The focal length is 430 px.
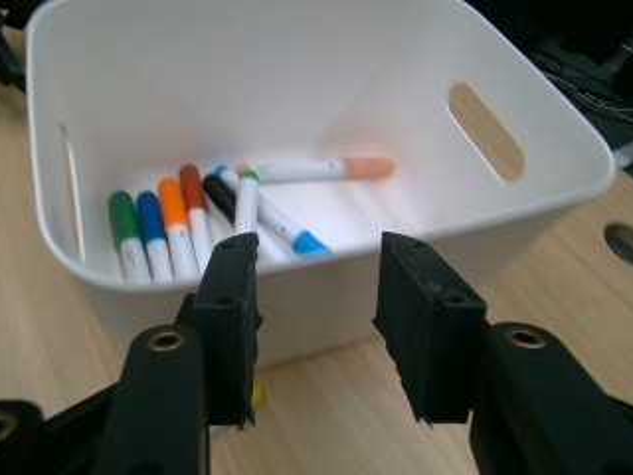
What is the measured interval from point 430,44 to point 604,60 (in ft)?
7.03

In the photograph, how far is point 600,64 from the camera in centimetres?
197.8

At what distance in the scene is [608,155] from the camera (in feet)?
0.71

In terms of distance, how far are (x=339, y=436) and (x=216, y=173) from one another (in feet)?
0.67

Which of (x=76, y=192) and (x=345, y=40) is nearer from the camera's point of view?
(x=76, y=192)

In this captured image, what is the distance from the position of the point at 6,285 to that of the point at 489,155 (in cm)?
42.4

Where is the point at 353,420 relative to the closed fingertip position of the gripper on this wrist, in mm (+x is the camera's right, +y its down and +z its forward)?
(22, 106, 153)

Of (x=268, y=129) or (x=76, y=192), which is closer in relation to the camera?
(x=76, y=192)

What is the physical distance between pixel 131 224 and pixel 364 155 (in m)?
0.20

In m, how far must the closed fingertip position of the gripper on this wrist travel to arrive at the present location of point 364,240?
0.23

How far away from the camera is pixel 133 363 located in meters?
0.06

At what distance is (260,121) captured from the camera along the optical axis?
326mm

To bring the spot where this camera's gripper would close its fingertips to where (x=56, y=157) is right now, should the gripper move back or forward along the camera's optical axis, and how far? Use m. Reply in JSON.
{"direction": "forward", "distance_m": 0.062}

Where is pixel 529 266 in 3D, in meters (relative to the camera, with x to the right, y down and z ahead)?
(0.173, 0.023, 0.367)

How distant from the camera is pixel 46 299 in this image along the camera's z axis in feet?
0.86

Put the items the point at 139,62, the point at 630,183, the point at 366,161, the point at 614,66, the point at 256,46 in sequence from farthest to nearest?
the point at 614,66 > the point at 630,183 > the point at 366,161 > the point at 256,46 > the point at 139,62

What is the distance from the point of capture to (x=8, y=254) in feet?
0.90

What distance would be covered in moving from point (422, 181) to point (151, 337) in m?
0.31

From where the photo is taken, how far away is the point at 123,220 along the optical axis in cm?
28.4

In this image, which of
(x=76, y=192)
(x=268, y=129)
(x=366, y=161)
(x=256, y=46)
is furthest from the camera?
(x=366, y=161)

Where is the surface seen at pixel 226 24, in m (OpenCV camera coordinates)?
(-0.054, -0.127, 0.253)

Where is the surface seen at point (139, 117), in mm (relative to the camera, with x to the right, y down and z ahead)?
(-118, -80, 278)

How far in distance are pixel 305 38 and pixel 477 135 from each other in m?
0.24

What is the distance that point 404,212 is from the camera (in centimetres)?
36.2

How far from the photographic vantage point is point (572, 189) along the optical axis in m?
0.23

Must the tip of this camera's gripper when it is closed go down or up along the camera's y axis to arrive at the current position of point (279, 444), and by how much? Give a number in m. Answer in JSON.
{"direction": "down", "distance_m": 0.114}

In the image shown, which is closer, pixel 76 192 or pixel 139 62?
pixel 76 192
